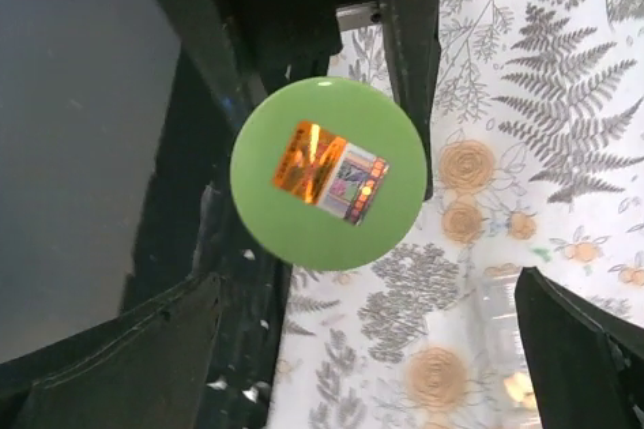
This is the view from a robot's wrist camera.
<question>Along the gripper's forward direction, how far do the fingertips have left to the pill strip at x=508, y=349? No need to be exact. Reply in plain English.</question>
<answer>In the gripper's forward direction, the gap from the tips to the pill strip at x=508, y=349 measures 7 cm.</answer>
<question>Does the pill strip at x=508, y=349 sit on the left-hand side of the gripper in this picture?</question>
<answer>no</answer>
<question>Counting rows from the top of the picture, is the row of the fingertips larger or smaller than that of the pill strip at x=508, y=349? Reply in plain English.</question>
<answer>The row number is smaller for the fingertips.</answer>
